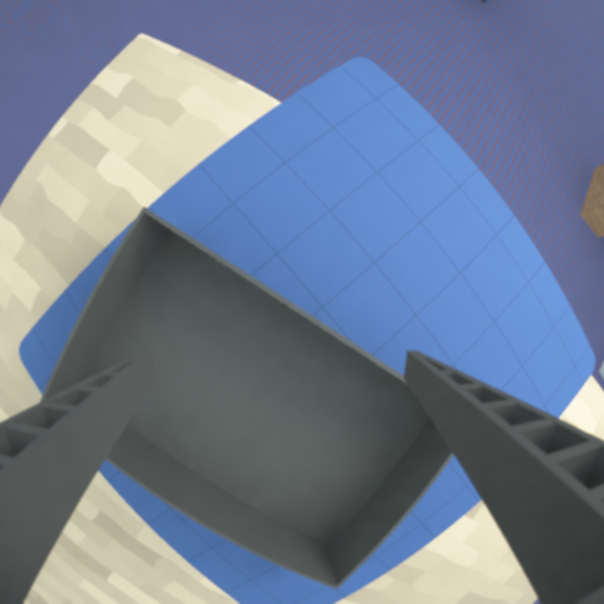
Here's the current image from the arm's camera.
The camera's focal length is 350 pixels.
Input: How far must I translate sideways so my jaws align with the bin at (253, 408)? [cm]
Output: left by 1.9 centimetres
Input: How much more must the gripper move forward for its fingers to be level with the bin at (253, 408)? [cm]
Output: 11.2 centimetres
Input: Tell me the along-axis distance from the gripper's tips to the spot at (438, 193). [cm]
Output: 15.0 centimetres
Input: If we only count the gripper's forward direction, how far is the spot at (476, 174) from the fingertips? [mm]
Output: 154 millimetres
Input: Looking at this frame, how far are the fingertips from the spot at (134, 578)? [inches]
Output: 12.6 inches
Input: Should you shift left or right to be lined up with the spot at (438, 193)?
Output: right
